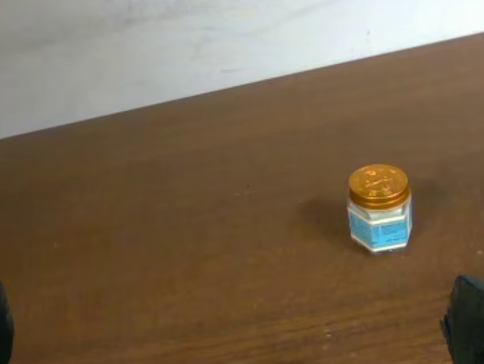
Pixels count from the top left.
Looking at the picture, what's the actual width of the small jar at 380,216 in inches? 1.6 inches
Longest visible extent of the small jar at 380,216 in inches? 2.4 inches
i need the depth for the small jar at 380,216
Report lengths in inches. 11.8 inches
